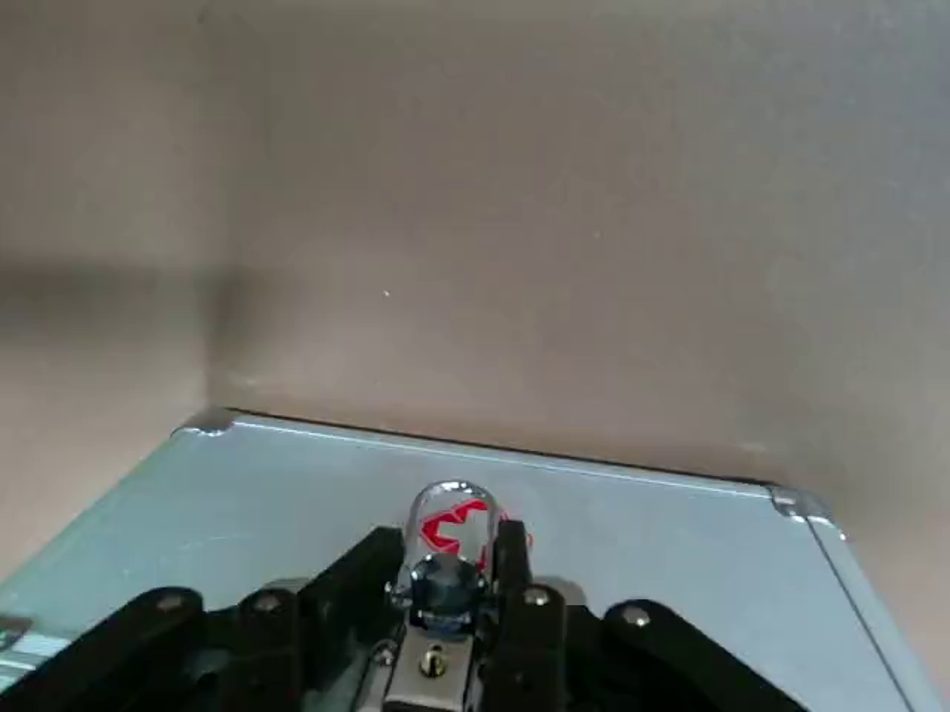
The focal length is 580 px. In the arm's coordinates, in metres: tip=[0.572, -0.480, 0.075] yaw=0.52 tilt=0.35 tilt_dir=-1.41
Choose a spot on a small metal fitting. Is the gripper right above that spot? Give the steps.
Small metal fitting: pixel (444, 586)
Where the gripper would land: (447, 550)
Gap right in the image ≈ 0.004 m
Gap up in the image ≈ 0.009 m (measured parallel to the ground, though from here the point appears below the landing spot)
Image right, in the arm's axes = (cos(yaw), sin(yaw)) = (cos(0.52), sin(0.52)) = (0.868, 0.497)
Image up, in the arm's axes = (-sin(yaw), cos(yaw)) = (-0.497, 0.868)
Move = gap right * image right + gap up * image up = 0.004 * (0.868, 0.497) + 0.009 * (-0.497, 0.868) = (-0.001, 0.010) m
Goal = tip + move = (0.572, -0.480) + (-0.001, 0.010) = (0.571, -0.470) m
Distance to move = sqrt((-0.001)^2 + 0.010^2) = 0.010 m
Lined up (within 0.02 m)? 0.010 < 0.02, so yes
